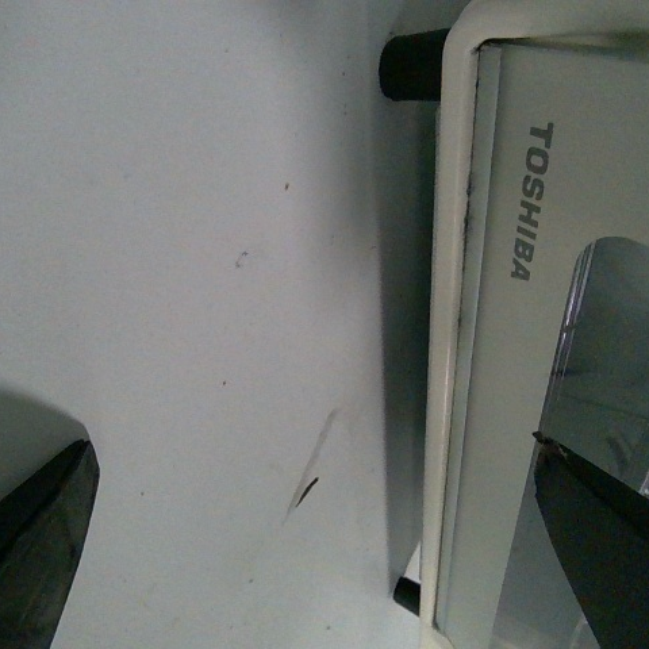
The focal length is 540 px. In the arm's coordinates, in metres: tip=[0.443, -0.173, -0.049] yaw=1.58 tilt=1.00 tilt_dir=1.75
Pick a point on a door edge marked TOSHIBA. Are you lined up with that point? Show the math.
Door edge marked TOSHIBA: at (460, 340)
Spot straight below the gripper: (175, 398)
Error right in the picture ≈ 0.088 m
Error up in the picture ≈ -0.006 m (measured in the arm's xy plane; from this camera angle, the point appears above the landing spot)
Picture right, in the arm's axes = (cos(yaw), sin(yaw)) = (cos(1.58), sin(1.58)) = (-0.009, 1.000)
Picture up, in the arm's axes = (-sin(yaw), cos(yaw)) = (-1.000, -0.009)
Move = error right * picture right + error up * picture up = 0.088 * (-0.009, 1.000) + (-0.006) * (-1.000, -0.009) = (0.005, 0.088) m
New position = tip + move = (0.443, -0.173) + (0.005, 0.088) = (0.448, -0.085) m
Length of the move = sqrt(0.005^2 + 0.088^2) = 0.088 m
Lined up (within 0.02 m)? 0.088 >= 0.02, so no
